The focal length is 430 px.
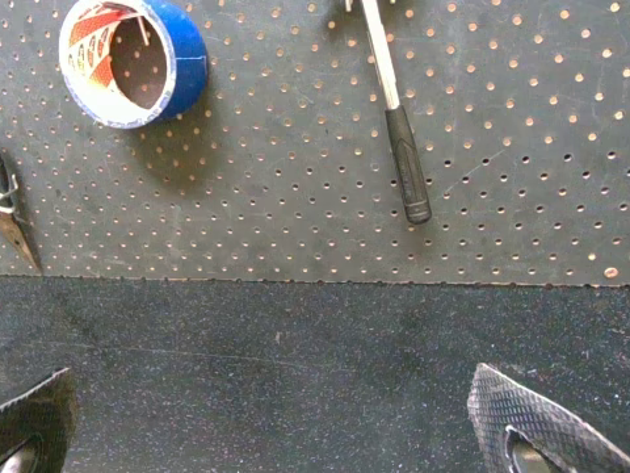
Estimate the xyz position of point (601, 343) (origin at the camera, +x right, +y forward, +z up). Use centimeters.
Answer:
(18.7, 29.9, -7.0)

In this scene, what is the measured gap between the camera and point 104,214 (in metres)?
0.400

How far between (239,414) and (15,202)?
0.330 meters

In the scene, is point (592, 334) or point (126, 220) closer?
point (592, 334)

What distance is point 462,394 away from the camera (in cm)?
27.3

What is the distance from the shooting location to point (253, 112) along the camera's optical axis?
1.090 ft

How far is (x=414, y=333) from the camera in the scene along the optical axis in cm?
32.3

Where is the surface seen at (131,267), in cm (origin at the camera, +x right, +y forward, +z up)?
(-18.7, 42.2, -3.1)

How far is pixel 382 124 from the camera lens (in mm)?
320

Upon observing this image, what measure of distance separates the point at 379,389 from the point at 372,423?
26 millimetres

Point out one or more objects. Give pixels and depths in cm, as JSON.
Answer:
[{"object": "blue tape roll", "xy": [133, 59], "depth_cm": 33.0}, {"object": "hammer", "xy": [397, 111], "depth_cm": 31.2}]

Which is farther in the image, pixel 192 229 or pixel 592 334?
pixel 192 229

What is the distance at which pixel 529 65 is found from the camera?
0.289 metres

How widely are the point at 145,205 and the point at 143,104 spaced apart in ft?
0.305

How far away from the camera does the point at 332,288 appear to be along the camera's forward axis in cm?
38.0

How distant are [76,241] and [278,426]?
11.63 inches

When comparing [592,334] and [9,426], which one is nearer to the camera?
[9,426]

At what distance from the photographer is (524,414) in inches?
3.21
